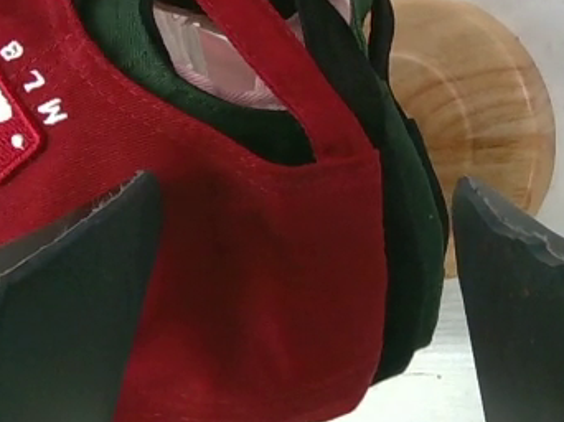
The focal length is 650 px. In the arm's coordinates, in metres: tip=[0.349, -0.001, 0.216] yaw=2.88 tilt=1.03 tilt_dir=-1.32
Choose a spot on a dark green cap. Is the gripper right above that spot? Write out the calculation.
Dark green cap: at (396, 193)
Spot straight below the gripper: (348, 184)
Error right in the image ~ -0.001 m
Error up in the image ~ -0.004 m
Image right, in the arm's axes = (cos(yaw), sin(yaw)) = (cos(2.88), sin(2.88)) = (-0.966, 0.259)
Image up, in the arm's axes = (-sin(yaw), cos(yaw)) = (-0.259, -0.966)
Move = error right * image right + error up * image up = -0.001 * (-0.966, 0.259) + (-0.004) * (-0.259, -0.966) = (0.002, 0.004) m
Target = tip + move = (0.349, -0.001) + (0.002, 0.004) = (0.351, 0.003) m
Distance to move = sqrt(0.002**2 + 0.004**2) = 0.004 m
Lined up (within 0.02 m)? 0.004 < 0.02, so yes
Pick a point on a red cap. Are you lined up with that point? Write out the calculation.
Red cap: at (236, 276)
Spot straight below the gripper: (348, 184)
Error right in the image ~ -0.019 m
Error up in the image ~ -0.023 m
Image right, in the arm's axes = (cos(yaw), sin(yaw)) = (cos(2.88), sin(2.88)) = (-0.966, 0.259)
Image up, in the arm's axes = (-sin(yaw), cos(yaw)) = (-0.259, -0.966)
Move = error right * image right + error up * image up = -0.019 * (-0.966, 0.259) + (-0.023) * (-0.259, -0.966) = (0.024, 0.017) m
Target = tip + move = (0.349, -0.001) + (0.024, 0.017) = (0.373, 0.016) m
Distance to move = sqrt(0.024**2 + 0.017**2) = 0.029 m
Lined up (within 0.02 m)? 0.029 >= 0.02, so no
